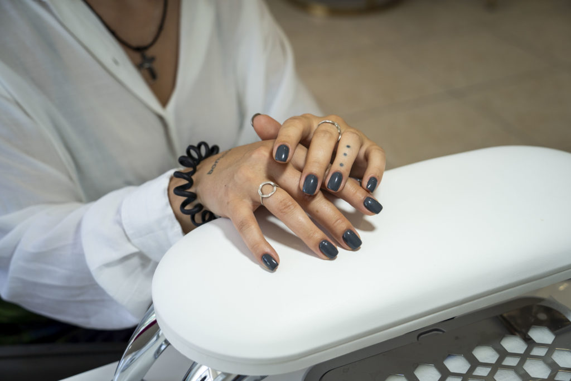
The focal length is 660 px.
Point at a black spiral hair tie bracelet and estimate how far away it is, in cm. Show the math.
Pixel: (187, 175)
Opposite edges: (194, 225), (195, 145)
Apparent size = sqrt((195 - 194)**2 + (225 - 145)**2) = 80 px
Real size ~ 6.2 cm
Distance = focal length * real size / apparent size = 660 * 6.2 / 80 = 51.1 cm
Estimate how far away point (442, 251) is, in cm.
37.7
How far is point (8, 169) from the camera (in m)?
0.520
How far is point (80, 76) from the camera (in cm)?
58.3
